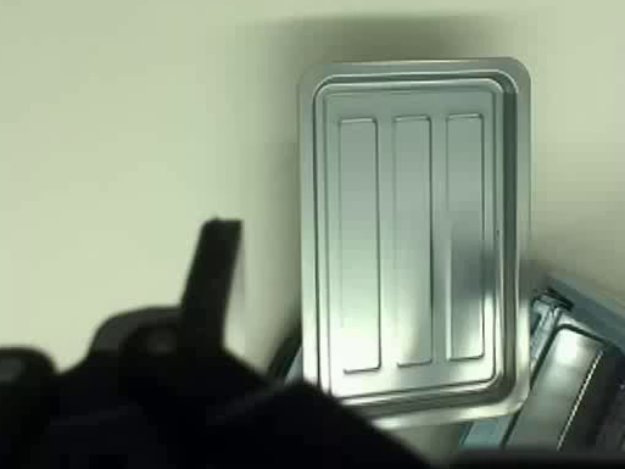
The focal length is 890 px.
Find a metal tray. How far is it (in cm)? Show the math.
Location: (414, 128)
Endpoints: (413, 62), (418, 424)
Span in pixels = √((418 - 413)² + (424 - 62)²) = 362 px
Physical span ≈ 22.3 cm
Distance from the camera = focal length × physical span / span in pixels = 890 × 22.3 / 362 = 54.8 cm
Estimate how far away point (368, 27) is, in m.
0.578
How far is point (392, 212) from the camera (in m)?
0.551
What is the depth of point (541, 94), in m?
0.611
